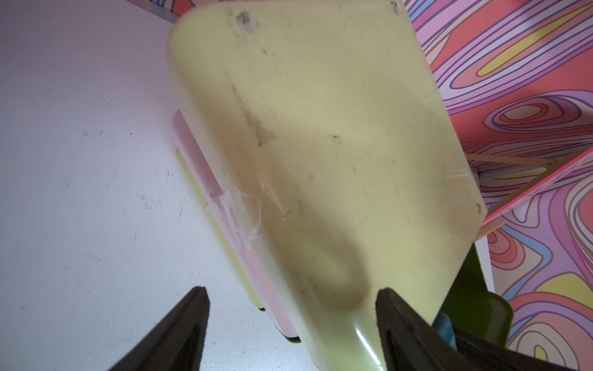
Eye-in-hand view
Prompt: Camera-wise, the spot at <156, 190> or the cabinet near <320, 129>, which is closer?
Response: the cabinet near <320, 129>

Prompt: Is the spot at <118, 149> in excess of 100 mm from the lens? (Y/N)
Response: Y

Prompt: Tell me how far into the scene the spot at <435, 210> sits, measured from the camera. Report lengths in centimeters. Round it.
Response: 15 cm

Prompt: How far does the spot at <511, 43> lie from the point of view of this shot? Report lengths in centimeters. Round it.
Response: 34 cm

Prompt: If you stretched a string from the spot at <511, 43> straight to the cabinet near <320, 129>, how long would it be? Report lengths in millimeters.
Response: 456 mm

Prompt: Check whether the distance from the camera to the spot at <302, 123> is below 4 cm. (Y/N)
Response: N

